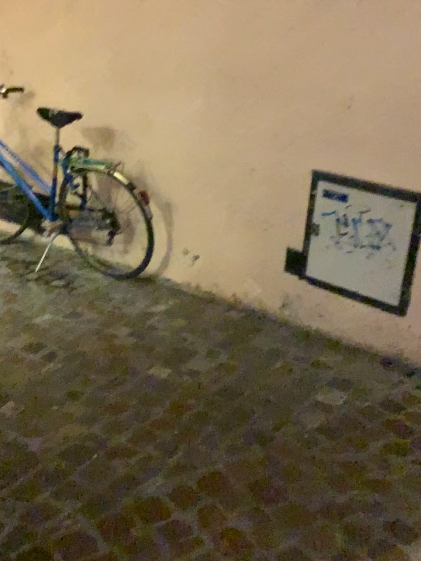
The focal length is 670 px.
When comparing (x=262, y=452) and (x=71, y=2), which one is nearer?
(x=262, y=452)

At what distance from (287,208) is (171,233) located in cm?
79

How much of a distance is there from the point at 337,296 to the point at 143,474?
1.35m

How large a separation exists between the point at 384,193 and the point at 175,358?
1124mm

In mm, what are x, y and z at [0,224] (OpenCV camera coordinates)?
(-1455, -388, 4612)

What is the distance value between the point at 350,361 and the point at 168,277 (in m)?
1.23

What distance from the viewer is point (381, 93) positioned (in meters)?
2.66

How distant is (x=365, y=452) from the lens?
2.25 m

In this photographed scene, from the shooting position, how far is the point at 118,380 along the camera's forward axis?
8.70 ft

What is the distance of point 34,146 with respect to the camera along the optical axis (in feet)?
13.2

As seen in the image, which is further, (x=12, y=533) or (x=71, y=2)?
(x=71, y=2)

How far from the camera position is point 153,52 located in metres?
3.40

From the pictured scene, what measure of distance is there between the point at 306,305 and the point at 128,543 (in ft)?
5.29

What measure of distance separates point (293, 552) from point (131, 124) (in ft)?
8.18

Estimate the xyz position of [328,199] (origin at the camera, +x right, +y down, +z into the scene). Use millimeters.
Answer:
(526, -361, 2947)

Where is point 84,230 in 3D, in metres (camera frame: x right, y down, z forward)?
(-0.77, -0.31, 4.09)

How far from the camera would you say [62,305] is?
132 inches

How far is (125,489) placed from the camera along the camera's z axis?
2010 millimetres

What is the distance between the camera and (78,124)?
12.7ft

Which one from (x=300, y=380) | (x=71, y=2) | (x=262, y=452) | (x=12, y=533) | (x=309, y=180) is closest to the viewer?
(x=12, y=533)

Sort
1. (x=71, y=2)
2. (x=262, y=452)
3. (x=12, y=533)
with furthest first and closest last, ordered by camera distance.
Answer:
(x=71, y=2) > (x=262, y=452) > (x=12, y=533)

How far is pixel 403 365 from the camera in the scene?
2.85 meters
